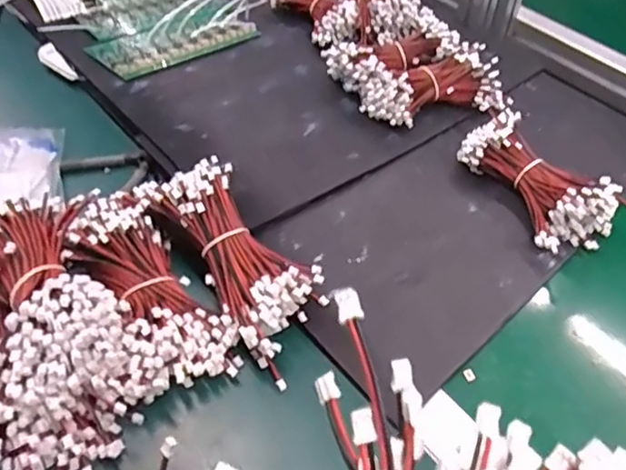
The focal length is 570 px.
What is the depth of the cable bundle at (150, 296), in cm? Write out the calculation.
Edge pixels: (100, 195), (230, 376)
True span ~ 17.4 cm
Span in pixels = sqrt((230 - 100)**2 + (376 - 195)**2) = 223 px
Depth = focal length * true span / span in pixels = 570 * 17.4 / 223 = 44.5 cm
